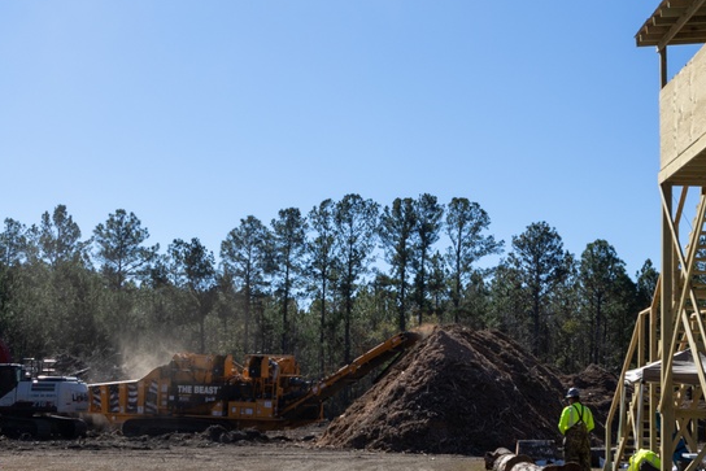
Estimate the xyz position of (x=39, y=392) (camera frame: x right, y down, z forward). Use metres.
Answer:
(-11.56, 5.82, 40.59)

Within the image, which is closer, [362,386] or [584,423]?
[584,423]

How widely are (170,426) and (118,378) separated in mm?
24095

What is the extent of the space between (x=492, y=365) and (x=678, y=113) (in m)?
27.0

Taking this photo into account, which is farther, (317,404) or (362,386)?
(362,386)

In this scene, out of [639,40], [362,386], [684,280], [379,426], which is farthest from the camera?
[362,386]

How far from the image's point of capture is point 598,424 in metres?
41.5

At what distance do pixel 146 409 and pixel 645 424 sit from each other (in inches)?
874

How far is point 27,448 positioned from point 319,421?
45.0ft

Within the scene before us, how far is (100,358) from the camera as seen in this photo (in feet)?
255

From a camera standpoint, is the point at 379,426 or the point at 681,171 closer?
the point at 681,171

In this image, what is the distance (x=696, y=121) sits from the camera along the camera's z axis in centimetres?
1637

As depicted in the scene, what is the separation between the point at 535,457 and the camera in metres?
24.6

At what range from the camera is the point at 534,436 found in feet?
131

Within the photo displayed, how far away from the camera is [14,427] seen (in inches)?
1587

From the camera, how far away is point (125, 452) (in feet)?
111

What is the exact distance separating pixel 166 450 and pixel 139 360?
148 ft

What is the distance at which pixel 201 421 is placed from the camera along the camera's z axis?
43338mm

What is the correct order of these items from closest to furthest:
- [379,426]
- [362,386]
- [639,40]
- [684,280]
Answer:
1. [684,280]
2. [639,40]
3. [379,426]
4. [362,386]

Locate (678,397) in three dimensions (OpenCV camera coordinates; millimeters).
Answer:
(6047, 3021, 19569)

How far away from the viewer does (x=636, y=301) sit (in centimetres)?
7428

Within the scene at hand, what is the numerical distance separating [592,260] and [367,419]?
4204cm

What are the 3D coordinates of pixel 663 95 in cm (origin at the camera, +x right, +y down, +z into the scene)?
(546, -247, 1856)
